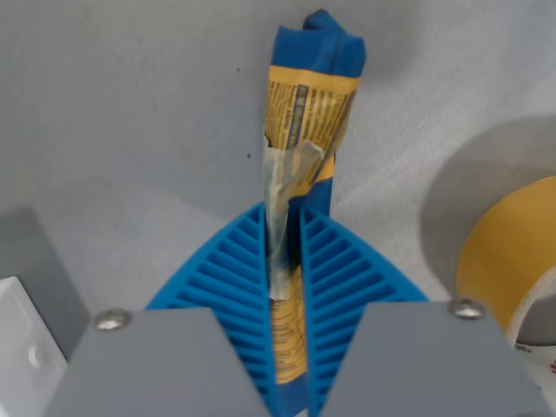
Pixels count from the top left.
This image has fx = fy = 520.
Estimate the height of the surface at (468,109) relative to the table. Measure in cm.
0.0 cm

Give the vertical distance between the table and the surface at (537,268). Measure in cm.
4.3 cm

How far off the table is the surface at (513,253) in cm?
2.8 cm

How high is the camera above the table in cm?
19.7 cm

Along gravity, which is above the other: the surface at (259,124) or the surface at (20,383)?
the surface at (20,383)

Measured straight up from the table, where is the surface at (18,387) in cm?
3.7 cm

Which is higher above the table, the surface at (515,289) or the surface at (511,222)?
the surface at (515,289)

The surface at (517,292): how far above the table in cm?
4.1 cm

